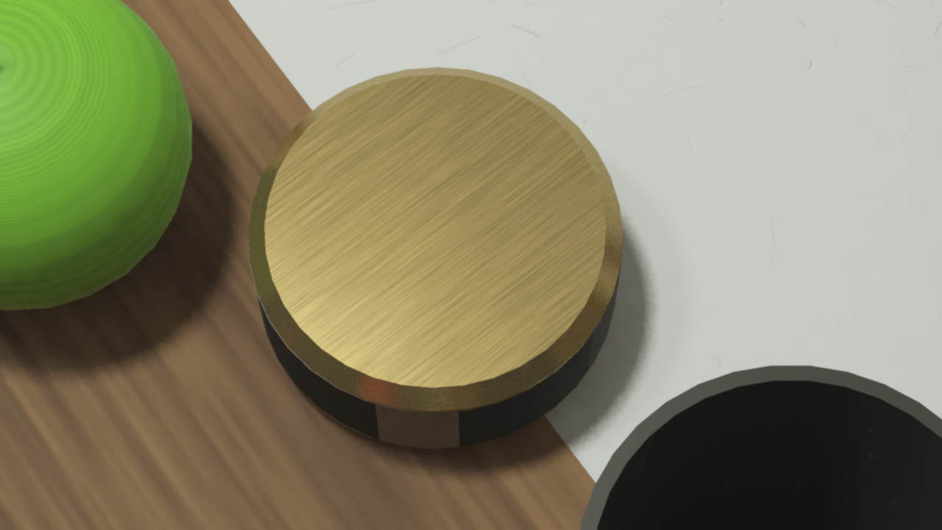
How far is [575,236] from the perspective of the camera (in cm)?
50.8

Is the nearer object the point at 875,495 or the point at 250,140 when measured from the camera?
the point at 875,495

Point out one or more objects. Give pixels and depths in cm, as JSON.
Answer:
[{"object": "can", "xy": [436, 257], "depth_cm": 50.6}]

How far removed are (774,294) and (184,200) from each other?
145mm

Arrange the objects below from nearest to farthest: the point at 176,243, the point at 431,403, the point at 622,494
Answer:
the point at 622,494
the point at 431,403
the point at 176,243

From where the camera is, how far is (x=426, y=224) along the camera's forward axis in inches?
20.06

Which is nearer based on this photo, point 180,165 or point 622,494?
point 622,494

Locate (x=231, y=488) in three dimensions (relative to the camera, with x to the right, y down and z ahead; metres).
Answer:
(-0.055, 0.052, 0.522)

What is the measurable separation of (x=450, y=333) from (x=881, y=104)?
5.31 inches

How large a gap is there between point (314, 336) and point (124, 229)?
48 millimetres

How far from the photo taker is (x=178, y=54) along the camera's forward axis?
0.566m

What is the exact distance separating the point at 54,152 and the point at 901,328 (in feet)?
0.667

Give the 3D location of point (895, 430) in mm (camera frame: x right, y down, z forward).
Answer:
(79, 31, 423)

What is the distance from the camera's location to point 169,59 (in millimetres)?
515

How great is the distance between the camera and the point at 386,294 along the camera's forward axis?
0.503 meters

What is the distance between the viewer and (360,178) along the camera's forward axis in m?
0.514

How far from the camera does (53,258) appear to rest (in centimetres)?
49.2

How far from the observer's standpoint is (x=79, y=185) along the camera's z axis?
48.5 cm
